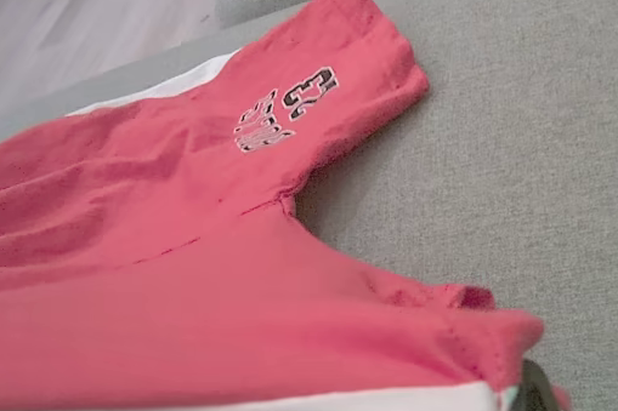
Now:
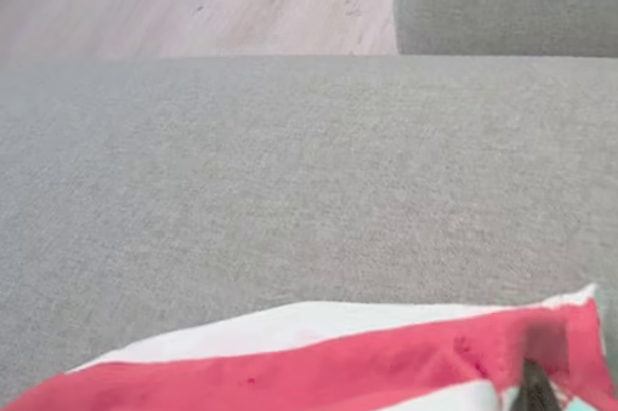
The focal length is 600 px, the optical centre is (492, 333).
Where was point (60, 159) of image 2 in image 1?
[0, 135]
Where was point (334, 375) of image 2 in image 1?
[223, 85]
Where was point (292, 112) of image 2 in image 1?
[165, 52]
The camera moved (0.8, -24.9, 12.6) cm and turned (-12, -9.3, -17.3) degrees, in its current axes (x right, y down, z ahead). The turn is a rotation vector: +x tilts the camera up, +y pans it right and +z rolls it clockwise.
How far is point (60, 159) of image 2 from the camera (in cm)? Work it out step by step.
In image 1: (0, 135)
Lens distortion: too large to triangulate
Depth ≈ 32.8 cm
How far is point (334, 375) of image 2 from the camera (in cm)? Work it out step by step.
In image 1: (223, 85)
Lens distortion: small
With the camera's turn undone = (223, 85) rotated by (12, 9.3, 17.3) degrees = (415, -123)
Shift in y = -123 - 375 = -498 px
Pixels from centre = -123 - 333 = -456 px
Depth = (focal length * move down - pixels from centre * move ahead) / shift = (600 * (-24.9) - (-456) * 12.6) / (-498) = (-14940 - (-5745.6)) / (-498) = -9194.4 / (-498) = 18.5 cm
